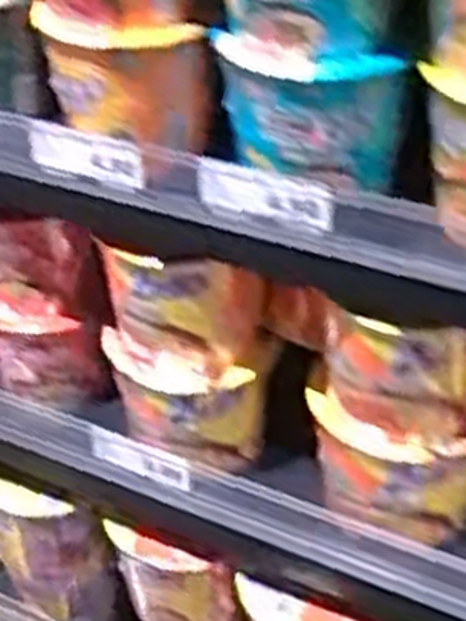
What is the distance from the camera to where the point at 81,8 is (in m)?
0.725

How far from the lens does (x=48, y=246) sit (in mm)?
895

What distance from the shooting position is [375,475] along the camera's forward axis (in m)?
0.826

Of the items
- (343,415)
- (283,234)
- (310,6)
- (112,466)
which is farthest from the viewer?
(112,466)

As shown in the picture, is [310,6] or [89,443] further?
[89,443]

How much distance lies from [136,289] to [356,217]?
198mm

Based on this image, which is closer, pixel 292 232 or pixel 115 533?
pixel 292 232

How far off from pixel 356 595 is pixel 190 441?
0.173 m

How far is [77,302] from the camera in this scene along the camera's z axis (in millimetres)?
929

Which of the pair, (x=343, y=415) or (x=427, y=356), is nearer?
(x=427, y=356)

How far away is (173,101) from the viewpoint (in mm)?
756

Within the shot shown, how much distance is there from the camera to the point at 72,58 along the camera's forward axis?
739mm

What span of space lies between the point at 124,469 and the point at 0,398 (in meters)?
0.129

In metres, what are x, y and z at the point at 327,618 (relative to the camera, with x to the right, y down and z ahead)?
(0.074, 0.243, 0.908)

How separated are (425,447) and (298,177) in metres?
0.215

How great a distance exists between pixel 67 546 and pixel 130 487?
0.139 meters

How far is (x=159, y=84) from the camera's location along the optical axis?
2.456 feet

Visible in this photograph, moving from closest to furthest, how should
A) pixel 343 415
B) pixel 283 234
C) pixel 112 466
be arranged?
pixel 283 234 < pixel 343 415 < pixel 112 466

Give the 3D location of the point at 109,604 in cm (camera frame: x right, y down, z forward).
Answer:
(-12.3, 29.0, 112.4)

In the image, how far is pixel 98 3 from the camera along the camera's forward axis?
0.718m

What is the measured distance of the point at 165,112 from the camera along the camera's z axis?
761mm

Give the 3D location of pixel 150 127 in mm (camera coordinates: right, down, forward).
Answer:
(-57, -127, 767)

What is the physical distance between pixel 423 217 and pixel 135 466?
1.213 feet
